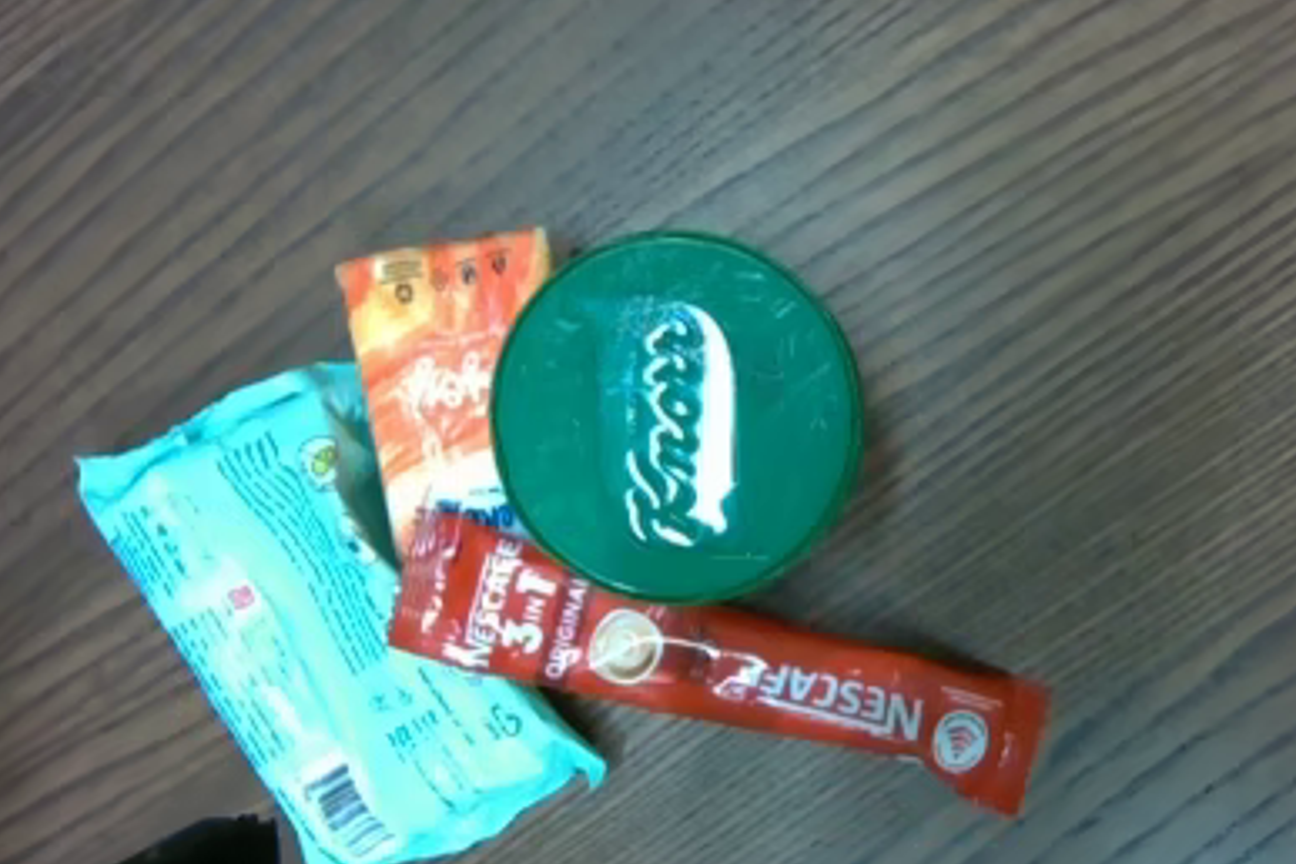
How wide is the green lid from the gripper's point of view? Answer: My estimate is 6.5 cm.
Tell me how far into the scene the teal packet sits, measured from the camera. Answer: Roughly 26.0 cm from the viewpoint.
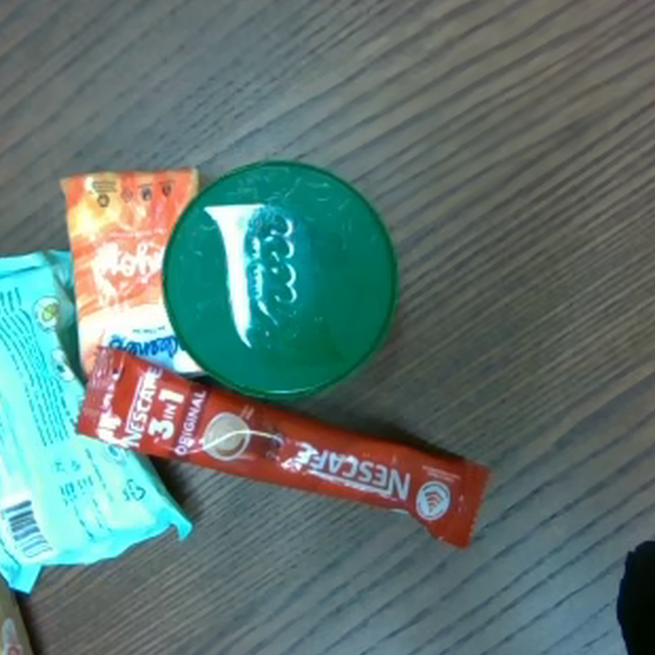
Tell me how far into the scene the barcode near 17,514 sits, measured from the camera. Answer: Roughly 26.2 cm from the viewpoint.
